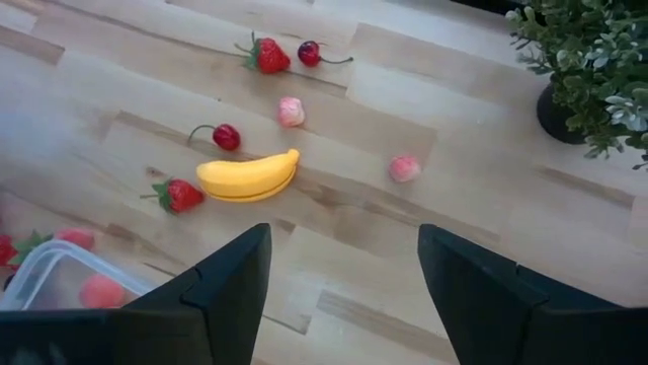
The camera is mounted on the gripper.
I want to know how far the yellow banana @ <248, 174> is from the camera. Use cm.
29.2

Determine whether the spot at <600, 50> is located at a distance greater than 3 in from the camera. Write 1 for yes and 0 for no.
1

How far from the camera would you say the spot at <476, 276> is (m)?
0.076

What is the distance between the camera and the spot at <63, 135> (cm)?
34.8

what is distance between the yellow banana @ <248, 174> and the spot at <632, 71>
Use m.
0.259

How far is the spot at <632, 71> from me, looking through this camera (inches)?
6.5

